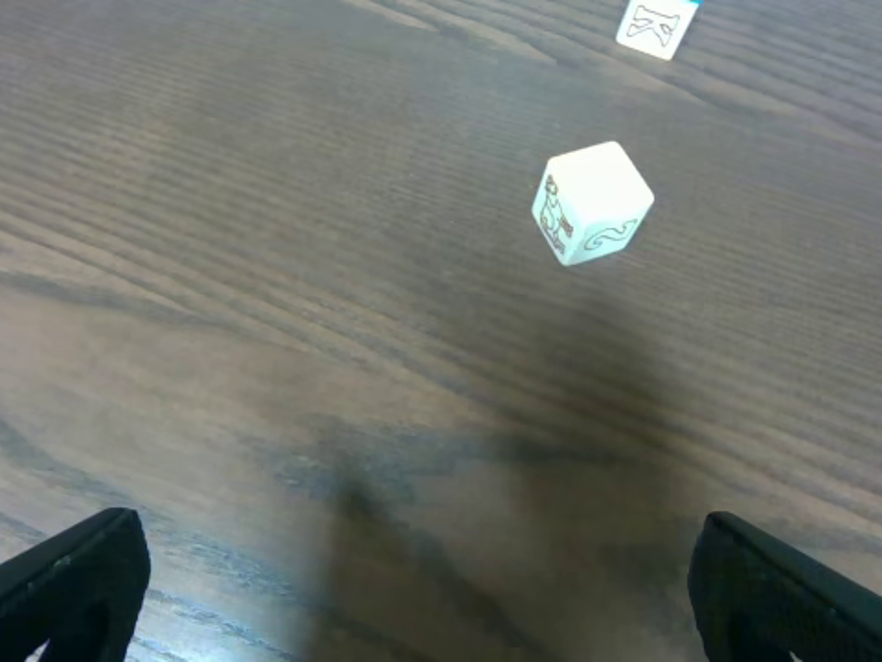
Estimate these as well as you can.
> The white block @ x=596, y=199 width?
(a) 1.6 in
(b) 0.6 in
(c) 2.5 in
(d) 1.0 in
a
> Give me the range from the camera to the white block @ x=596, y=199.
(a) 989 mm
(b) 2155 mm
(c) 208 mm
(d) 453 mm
c
